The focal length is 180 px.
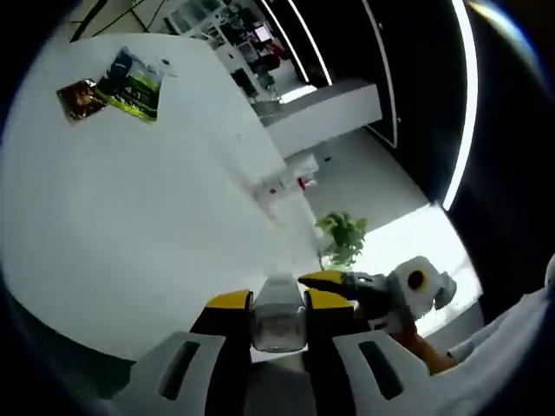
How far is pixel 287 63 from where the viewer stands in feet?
13.847

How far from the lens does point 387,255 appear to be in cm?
222.0

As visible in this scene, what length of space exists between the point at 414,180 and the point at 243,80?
3.184 metres

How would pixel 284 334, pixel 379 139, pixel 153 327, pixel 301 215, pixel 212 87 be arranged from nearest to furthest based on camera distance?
pixel 284 334, pixel 153 327, pixel 212 87, pixel 301 215, pixel 379 139

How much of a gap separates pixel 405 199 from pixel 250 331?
10.453ft

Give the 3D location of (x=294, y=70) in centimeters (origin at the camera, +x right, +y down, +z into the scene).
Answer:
(41.8, -419.1, 446.1)

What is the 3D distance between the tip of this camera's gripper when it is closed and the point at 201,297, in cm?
12.4

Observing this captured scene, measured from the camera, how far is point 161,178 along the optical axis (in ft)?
0.647

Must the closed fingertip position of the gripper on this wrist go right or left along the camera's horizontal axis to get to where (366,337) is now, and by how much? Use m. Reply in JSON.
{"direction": "right", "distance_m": 0.036}

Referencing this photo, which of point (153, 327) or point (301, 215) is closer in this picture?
point (153, 327)

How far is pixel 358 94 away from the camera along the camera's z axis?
241.7 centimetres

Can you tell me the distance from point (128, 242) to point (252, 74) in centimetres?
271.7

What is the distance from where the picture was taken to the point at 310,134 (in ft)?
9.614

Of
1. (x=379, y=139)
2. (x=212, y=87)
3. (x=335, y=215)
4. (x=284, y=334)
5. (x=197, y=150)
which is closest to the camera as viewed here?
(x=284, y=334)

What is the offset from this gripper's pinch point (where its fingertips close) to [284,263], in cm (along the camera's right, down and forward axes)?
(1.4, 10.7, 37.8)

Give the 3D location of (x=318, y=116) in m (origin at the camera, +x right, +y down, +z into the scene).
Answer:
(0.619, -1.493, 2.698)

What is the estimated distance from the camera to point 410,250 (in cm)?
208.6

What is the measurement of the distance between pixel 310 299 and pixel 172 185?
0.714 ft

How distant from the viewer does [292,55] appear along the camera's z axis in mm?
4041

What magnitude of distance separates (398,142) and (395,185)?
3.331 feet

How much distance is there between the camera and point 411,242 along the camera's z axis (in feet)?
7.011

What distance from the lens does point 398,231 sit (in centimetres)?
231.3

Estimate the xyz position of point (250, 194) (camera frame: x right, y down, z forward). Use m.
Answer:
(-0.078, -0.035, 0.467)

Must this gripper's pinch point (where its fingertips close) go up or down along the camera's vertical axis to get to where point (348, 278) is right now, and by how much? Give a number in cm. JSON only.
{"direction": "down", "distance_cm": 3.1}

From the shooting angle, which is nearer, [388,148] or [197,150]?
[197,150]

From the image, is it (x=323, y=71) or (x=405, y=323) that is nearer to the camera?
(x=405, y=323)

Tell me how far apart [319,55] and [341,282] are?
5.281 metres
